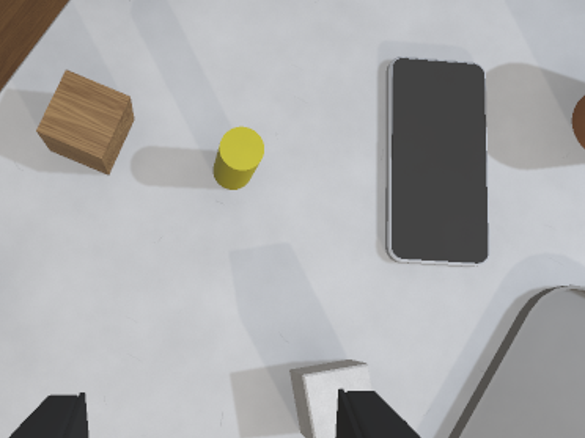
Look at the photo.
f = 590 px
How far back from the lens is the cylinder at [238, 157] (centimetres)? The camera is 36.3 centimetres from the cylinder at [238, 157].
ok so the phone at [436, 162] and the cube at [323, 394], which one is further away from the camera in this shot The phone is the more distant one.
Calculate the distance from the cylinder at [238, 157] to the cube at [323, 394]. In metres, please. About 0.153 metres.
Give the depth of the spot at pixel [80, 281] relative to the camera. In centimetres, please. I'd say 38.4 centimetres.
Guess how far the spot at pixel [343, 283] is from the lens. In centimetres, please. It's 42.1 centimetres away.
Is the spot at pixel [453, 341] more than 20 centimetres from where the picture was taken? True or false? True
